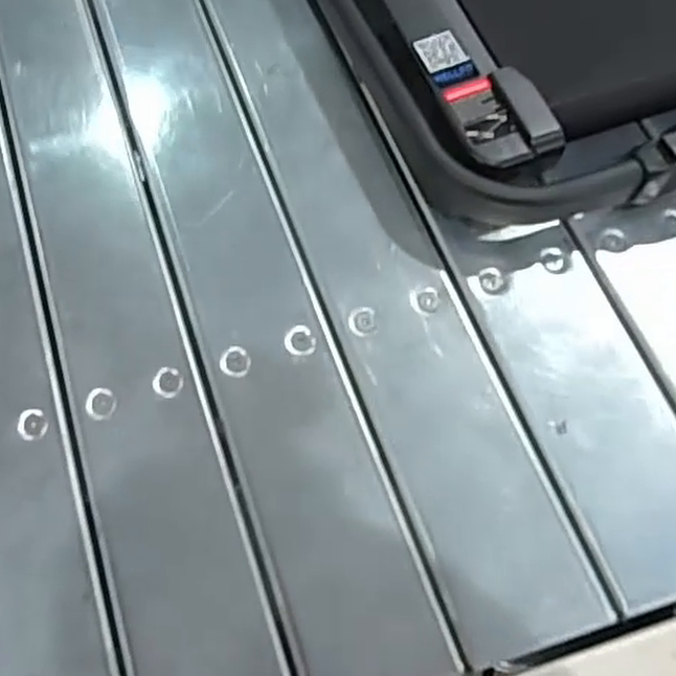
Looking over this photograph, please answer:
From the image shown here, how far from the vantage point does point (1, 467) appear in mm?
538

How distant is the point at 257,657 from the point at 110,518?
127 millimetres

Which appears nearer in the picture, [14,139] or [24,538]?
[24,538]

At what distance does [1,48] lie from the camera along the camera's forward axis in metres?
0.670

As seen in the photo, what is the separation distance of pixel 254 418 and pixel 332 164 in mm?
218

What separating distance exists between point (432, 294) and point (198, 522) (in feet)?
0.770

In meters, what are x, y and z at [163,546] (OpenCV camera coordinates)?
(-0.116, 0.134, 0.525)

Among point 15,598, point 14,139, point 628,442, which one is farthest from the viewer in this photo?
point 14,139

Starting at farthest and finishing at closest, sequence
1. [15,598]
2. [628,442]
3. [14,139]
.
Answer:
[14,139] > [628,442] > [15,598]

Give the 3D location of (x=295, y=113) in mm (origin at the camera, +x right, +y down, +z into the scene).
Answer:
(-37, -193, 657)

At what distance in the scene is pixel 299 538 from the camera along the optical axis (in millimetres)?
537

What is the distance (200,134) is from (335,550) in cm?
34.8

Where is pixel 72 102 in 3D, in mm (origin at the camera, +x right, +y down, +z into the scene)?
(-235, -210, 654)

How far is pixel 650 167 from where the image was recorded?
582mm

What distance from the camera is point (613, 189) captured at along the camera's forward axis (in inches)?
23.31

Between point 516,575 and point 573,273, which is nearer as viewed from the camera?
point 516,575

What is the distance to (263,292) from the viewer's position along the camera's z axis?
23.42 inches

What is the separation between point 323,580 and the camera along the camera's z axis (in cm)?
53.1

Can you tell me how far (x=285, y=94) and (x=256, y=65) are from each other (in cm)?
4.2

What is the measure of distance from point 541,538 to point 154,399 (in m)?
0.270

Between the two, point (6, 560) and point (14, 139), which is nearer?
point (6, 560)

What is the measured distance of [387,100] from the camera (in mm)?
626

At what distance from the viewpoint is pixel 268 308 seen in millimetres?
590
